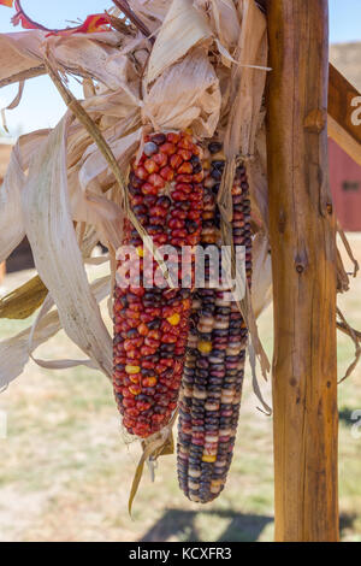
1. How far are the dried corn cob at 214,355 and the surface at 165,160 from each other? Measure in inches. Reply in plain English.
4.4 inches or so.
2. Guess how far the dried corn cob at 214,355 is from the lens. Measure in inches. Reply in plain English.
The camera is 18.6 inches from the dried corn cob at 214,355.
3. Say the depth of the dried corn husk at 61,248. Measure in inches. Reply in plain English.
Its depth is about 18.3 inches.
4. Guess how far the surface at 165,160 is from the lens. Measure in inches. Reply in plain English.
17.1 inches.
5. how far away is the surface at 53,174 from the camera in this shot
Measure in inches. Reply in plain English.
Around 18.7 inches.
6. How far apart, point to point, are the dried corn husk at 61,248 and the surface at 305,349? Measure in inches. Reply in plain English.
Roughly 5.6 inches in a straight line.
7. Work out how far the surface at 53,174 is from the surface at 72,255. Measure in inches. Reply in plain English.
My estimate is 1.9 inches.
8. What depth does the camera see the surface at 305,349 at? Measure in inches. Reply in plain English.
The depth is 18.5 inches.
